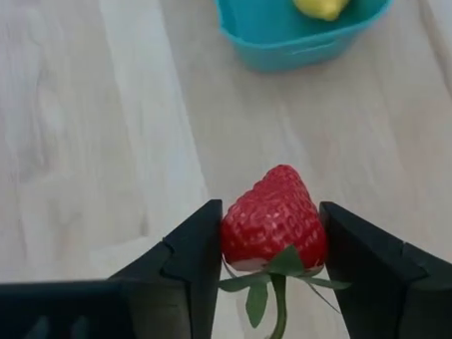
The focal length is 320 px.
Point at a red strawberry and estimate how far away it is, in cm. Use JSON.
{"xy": [271, 219], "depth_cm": 8.6}
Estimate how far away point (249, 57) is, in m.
0.21
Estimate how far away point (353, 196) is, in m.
0.22
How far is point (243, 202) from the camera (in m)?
0.10
